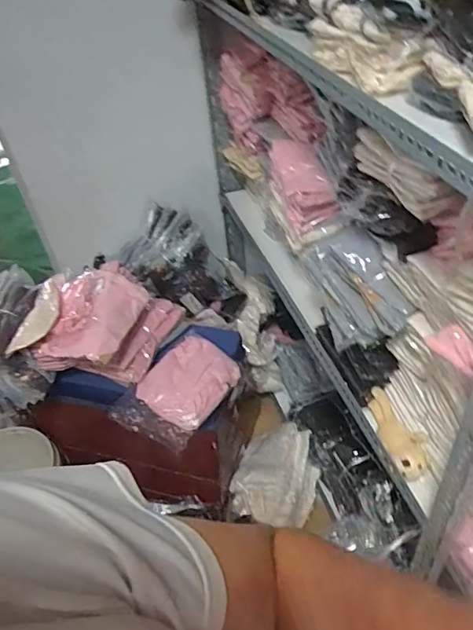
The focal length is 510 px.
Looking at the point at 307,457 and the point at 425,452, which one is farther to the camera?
the point at 307,457

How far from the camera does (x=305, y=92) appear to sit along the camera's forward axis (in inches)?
44.41

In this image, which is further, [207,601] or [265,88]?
[265,88]

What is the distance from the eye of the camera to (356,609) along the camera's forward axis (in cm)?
32.2

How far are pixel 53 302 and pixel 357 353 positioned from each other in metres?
0.752

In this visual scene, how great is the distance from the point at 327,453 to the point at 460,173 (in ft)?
3.597

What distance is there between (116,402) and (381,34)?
100.6cm

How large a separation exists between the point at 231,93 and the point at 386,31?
0.909 meters

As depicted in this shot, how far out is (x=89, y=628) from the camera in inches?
9.01

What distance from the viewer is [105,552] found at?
10.50 inches

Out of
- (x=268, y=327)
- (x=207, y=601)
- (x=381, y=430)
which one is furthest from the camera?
(x=268, y=327)

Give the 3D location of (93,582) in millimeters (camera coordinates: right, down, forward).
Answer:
(-71, 132, 249)

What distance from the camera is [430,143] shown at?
1.821 ft

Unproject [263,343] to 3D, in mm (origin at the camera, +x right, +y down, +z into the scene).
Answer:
(98, 104, 1830)

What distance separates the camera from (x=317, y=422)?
1.639 m

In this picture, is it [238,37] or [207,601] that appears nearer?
[207,601]

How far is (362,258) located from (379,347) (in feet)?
0.617

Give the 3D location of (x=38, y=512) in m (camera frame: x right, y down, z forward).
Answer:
(-0.100, 0.100, 0.255)

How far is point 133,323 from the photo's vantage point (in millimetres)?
1380

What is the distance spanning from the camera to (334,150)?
3.417ft

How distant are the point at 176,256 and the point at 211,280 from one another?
15.2cm

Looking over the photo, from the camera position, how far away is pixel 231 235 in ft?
6.066

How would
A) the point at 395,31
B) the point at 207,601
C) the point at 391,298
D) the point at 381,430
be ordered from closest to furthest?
the point at 207,601 < the point at 395,31 < the point at 391,298 < the point at 381,430
